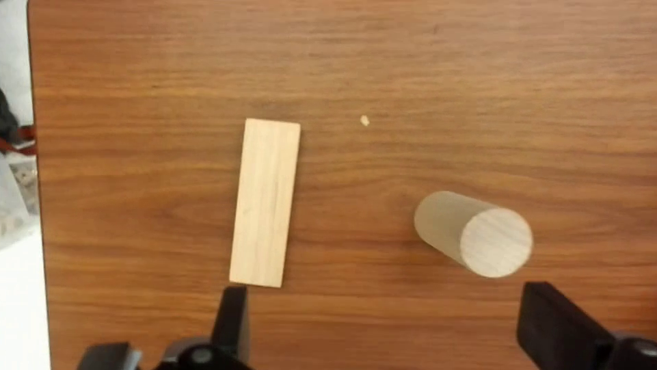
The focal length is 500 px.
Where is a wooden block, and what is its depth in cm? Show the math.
Pixel: (269, 156)
Edge pixels: (253, 284), (273, 121)
Size in the image = √((273 − 253)² + (284 − 121)²) = 164 px
Real size ≈ 9.1 cm
Distance = focal length × real size / size in the image = 500 × 9.1 / 164 = 27.7 cm
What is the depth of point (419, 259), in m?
0.286
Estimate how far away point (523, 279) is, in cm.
28.4
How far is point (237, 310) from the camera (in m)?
0.136
